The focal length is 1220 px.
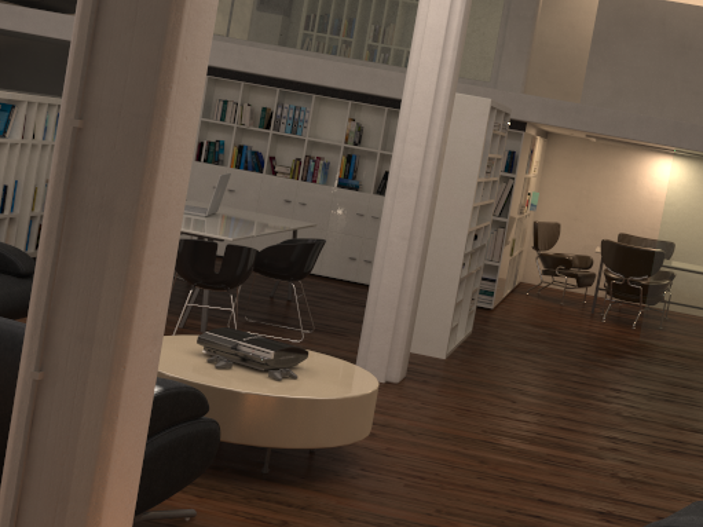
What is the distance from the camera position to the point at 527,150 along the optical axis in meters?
17.3

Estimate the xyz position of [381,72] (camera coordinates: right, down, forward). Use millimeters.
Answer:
(406, -2562, 16311)

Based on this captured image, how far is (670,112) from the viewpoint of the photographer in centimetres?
1687

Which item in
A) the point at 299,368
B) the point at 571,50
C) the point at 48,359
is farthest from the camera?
the point at 571,50

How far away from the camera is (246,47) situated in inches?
658

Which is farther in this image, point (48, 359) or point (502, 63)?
point (502, 63)

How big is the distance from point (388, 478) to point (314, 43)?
10621 millimetres

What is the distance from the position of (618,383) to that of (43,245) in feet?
29.8

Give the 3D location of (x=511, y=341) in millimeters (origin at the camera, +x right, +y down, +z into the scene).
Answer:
(1882, 926, 14324)

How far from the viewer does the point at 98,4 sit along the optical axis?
15.0 feet

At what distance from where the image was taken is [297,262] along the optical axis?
39.8 feet

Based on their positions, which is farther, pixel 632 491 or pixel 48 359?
pixel 632 491

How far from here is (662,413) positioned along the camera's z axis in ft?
37.8

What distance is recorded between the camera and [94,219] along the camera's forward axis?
464 centimetres

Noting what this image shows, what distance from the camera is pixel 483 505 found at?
774 cm

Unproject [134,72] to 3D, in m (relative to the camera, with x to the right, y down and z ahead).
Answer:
(-0.79, -0.70, 4.56)

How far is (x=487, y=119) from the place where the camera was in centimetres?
1225

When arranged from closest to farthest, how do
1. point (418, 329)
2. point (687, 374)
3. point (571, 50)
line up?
point (418, 329), point (687, 374), point (571, 50)

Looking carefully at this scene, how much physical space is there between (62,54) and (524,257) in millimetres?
9126

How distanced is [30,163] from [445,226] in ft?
15.4

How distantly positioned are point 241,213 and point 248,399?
720 centimetres

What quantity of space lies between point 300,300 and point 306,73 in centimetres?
346

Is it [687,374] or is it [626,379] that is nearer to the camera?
[626,379]
